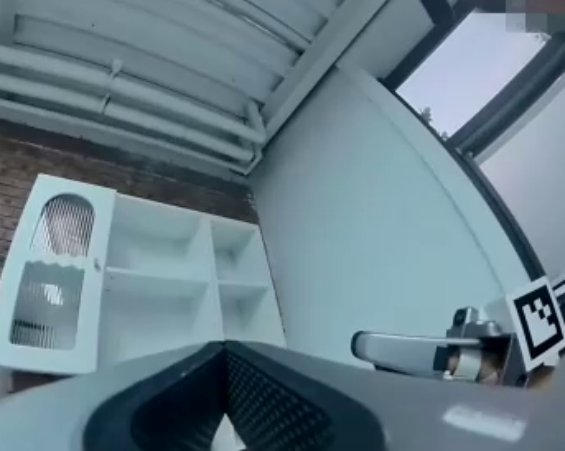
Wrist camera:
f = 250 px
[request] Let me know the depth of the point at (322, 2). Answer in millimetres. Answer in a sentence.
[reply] The point at (322, 2) appears at a camera distance of 1229 mm.
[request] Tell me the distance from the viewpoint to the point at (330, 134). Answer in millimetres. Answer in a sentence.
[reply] From where the picture was taken, the point at (330, 134) is about 1428 mm away.
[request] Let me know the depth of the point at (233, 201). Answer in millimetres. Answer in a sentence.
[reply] Looking through the camera, the point at (233, 201) is about 1701 mm away.
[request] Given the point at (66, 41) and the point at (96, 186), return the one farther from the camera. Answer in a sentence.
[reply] Of the point at (66, 41) and the point at (96, 186), the one sitting further away is the point at (66, 41).
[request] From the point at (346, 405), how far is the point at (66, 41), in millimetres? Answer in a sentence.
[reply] Between the point at (346, 405) and the point at (66, 41), the distance is 1841 mm.
